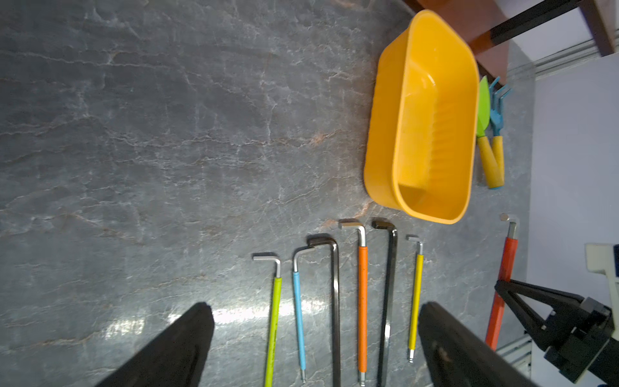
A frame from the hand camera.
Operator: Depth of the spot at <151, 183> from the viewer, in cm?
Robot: Somewhere near 18.8 centimetres.
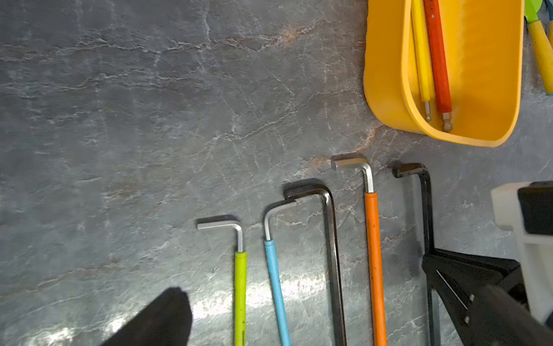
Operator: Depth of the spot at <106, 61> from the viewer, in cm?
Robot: Somewhere near 19.2 centimetres.
